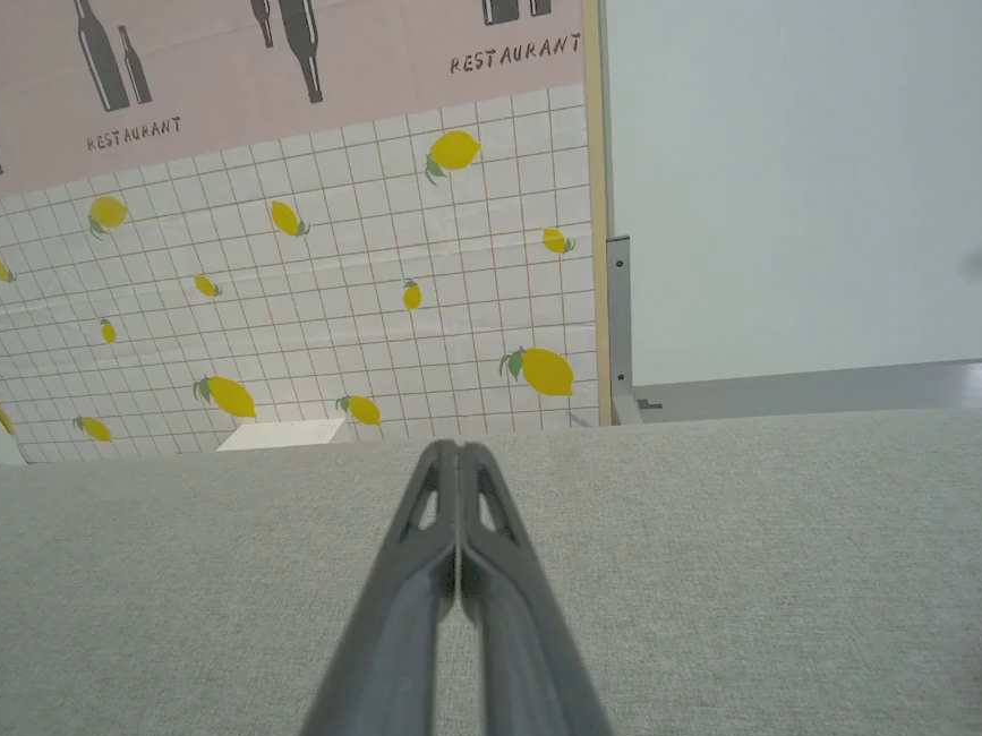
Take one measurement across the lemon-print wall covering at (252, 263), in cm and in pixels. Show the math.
True span ≈ 48.2 cm
Endpoints: (240, 145), (269, 421)
Span in pixels = √((269 − 240)² + (421 − 145)²) = 278 px
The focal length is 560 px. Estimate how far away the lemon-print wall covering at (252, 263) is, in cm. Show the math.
Depth = focal length × true span / span in pixels = 560 × 48.2 / 278 = 97.1 cm
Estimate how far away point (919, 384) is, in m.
1.012
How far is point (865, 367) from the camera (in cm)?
101.7
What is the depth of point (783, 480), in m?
0.328
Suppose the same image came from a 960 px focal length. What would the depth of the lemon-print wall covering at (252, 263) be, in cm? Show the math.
Depth = focal length × true span / span in pixels = 960 × 48.2 / 278 = 166.4 cm
